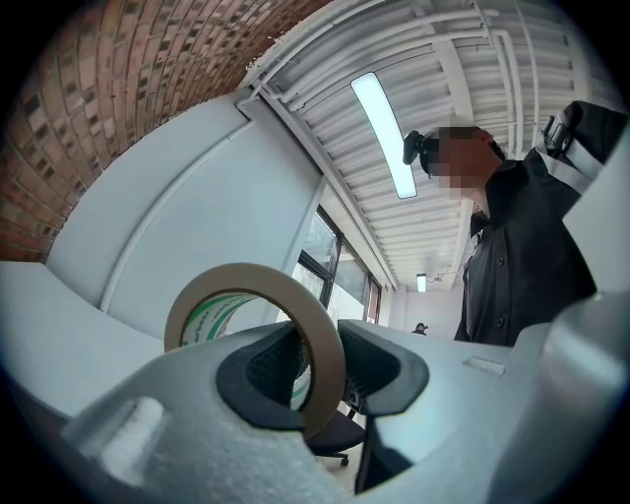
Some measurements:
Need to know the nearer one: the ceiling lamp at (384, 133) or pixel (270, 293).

Pixel (270, 293).

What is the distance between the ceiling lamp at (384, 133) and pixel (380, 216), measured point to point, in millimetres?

About 1525 millimetres.

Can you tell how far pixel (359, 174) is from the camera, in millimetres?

About 1848 millimetres.

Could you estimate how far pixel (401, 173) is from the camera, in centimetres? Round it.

About 122 centimetres.

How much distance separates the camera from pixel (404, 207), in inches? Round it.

About 81 inches.

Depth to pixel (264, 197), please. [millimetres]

About 1084 millimetres.

